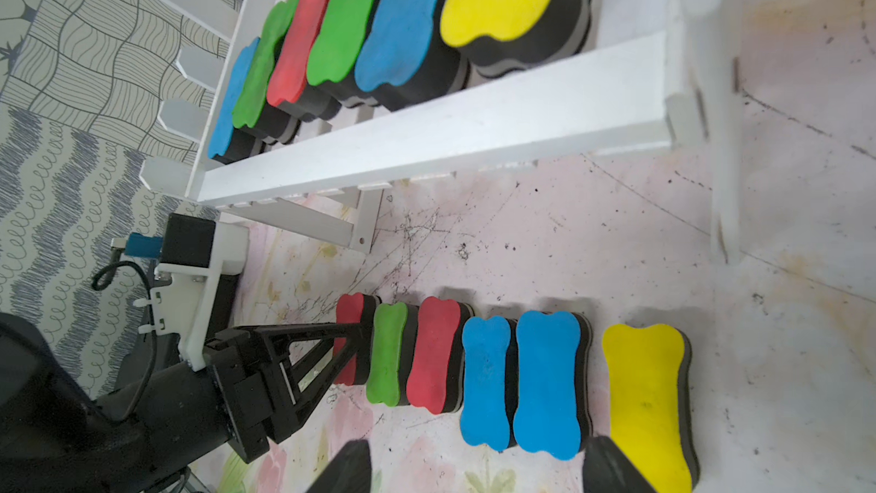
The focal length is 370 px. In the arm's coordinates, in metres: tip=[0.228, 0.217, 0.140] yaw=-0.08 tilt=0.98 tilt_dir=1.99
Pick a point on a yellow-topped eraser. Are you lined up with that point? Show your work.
Yellow-topped eraser: at (647, 354)
Going straight down, the gripper lands at: (618, 427)
Offset right in the picture ~ 0.024 m
Offset up in the picture ~ 0.032 m
Picture right, in the arm's axes = (cos(yaw), sin(yaw)) = (cos(-0.08), sin(-0.08)) = (0.997, -0.080)
Picture up, in the arm's axes = (-sin(yaw), cos(yaw)) = (0.080, 0.997)
Move = offset right * picture right + offset up * picture up = 0.024 * (0.997, -0.080) + 0.032 * (0.080, 0.997) = (0.026, 0.030) m
Goal = tip + move = (0.228, 0.217) + (0.026, 0.030) = (0.254, 0.247) m
Length of the move = sqrt(0.026**2 + 0.030**2) = 0.040 m
Lined up (within 0.02 m)? 0.040 >= 0.02, so no
